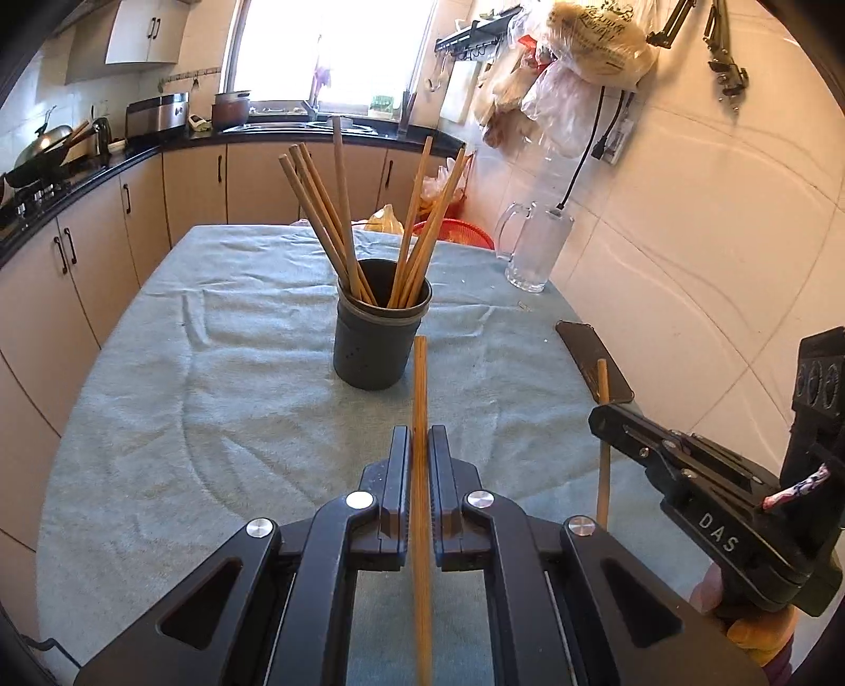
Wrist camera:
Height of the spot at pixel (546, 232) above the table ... 11cm
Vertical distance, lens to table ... 25cm
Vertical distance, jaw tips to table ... 13cm
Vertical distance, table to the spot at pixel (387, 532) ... 16cm
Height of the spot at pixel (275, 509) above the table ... 0cm
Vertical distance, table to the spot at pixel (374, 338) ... 7cm
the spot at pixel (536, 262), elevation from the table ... 5cm
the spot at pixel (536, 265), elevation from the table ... 5cm
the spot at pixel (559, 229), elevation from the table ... 13cm
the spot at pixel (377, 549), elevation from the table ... 17cm
